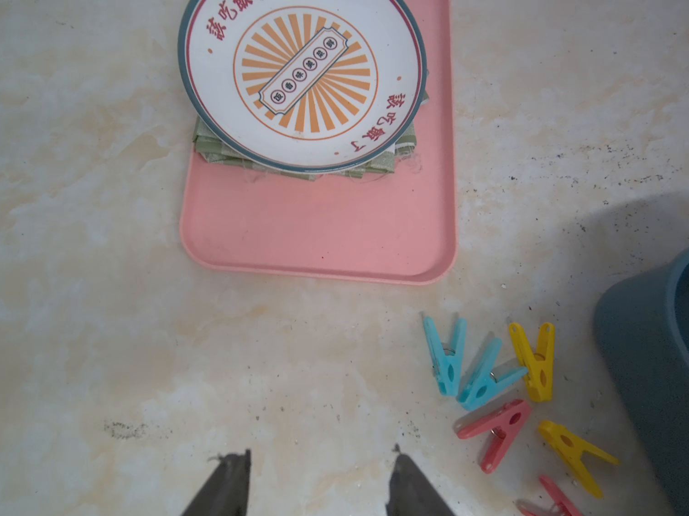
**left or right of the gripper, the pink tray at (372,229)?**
Right

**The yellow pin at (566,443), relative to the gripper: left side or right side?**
Right

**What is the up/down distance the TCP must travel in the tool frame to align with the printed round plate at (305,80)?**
Up by 11.7 cm

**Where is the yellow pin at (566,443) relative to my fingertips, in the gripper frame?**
Right by 18.6 cm, down by 10.4 cm and forward by 8.6 cm

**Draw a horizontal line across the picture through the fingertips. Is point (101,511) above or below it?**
Below

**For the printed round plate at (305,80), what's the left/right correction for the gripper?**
Left by 0.2 cm

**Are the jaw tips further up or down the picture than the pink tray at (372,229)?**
Down

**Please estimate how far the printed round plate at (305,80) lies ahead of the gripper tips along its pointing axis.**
24.3 cm

